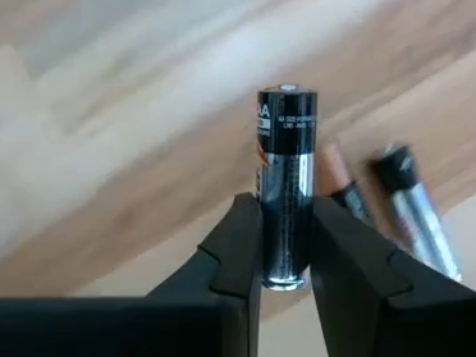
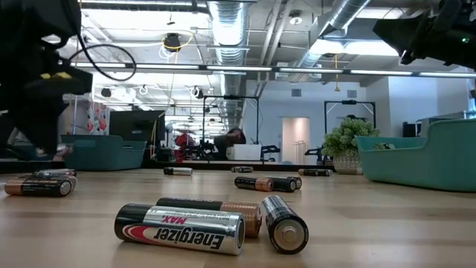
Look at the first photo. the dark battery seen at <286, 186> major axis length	5 cm
